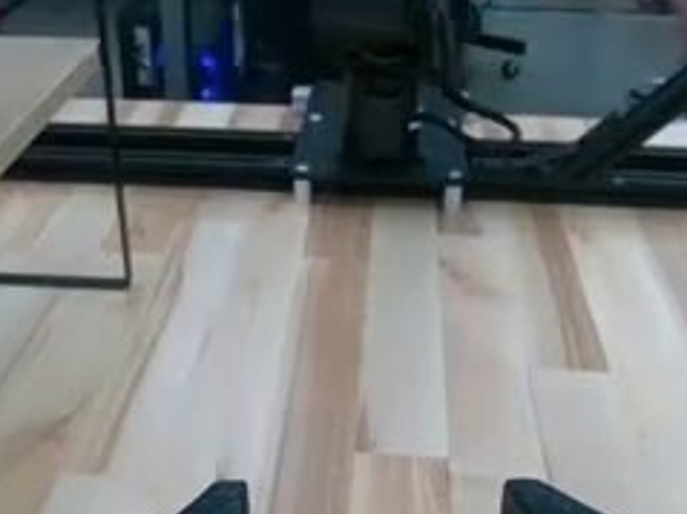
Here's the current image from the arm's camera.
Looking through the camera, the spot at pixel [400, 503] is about 0.395 m away.
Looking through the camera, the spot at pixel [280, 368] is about 0.482 m away.
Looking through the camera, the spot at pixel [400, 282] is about 0.569 m away.
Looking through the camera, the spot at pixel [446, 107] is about 0.710 m away.
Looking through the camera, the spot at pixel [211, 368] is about 0.479 m away.
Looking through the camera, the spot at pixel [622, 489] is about 0.409 m away.
